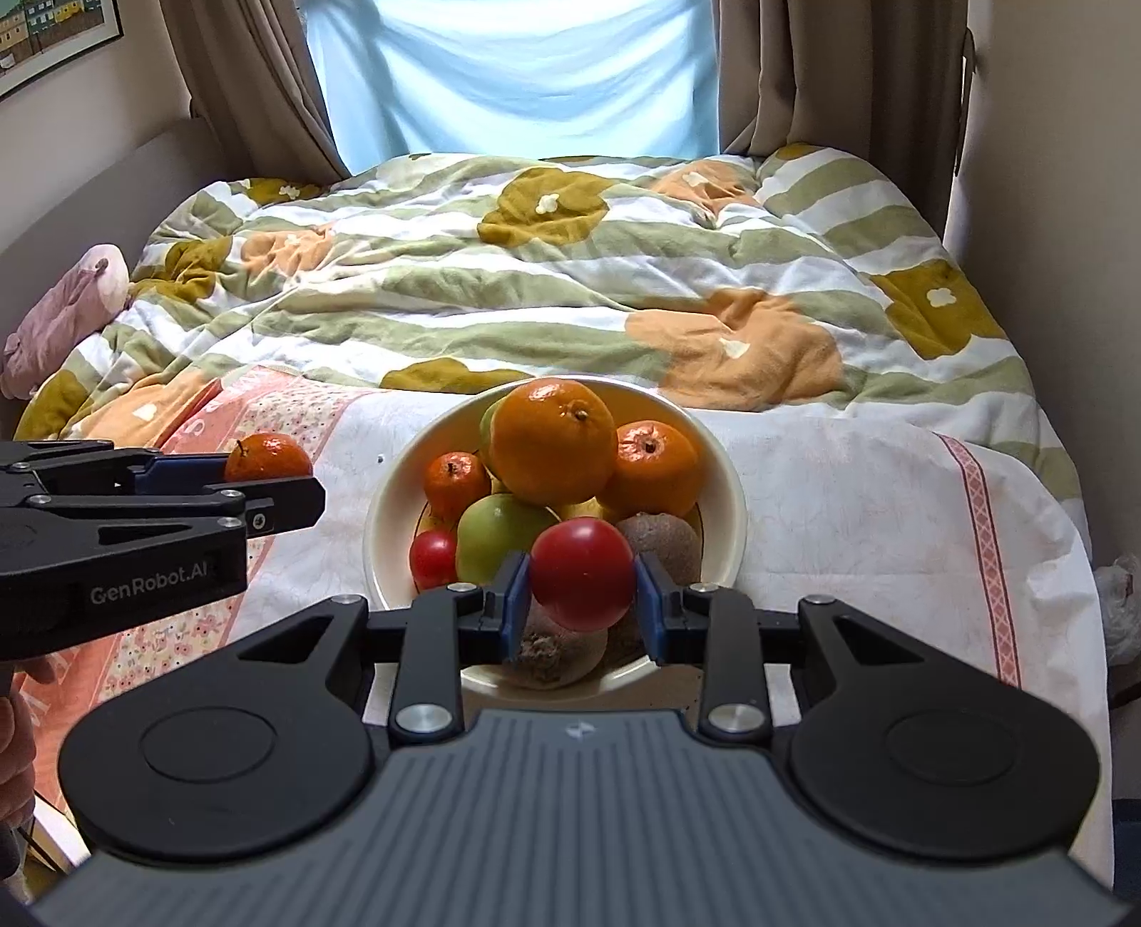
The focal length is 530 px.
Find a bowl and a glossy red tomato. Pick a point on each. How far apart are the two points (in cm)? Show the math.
Bowl: pixel (398, 500), depth: about 29.0 cm
Glossy red tomato: pixel (580, 561), depth: about 13.0 cm
Difference in the image plane: about 10.3 cm
Depth difference = 29.0 - 13.0 = 16.0 cm
Total distance = sqrt(difference in the image plane^2 + depth difference^2) = sqrt(10.3^2 + 16.0^2) = 19.0 cm
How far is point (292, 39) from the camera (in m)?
1.014
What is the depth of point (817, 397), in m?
0.593
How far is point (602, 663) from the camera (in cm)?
21.6
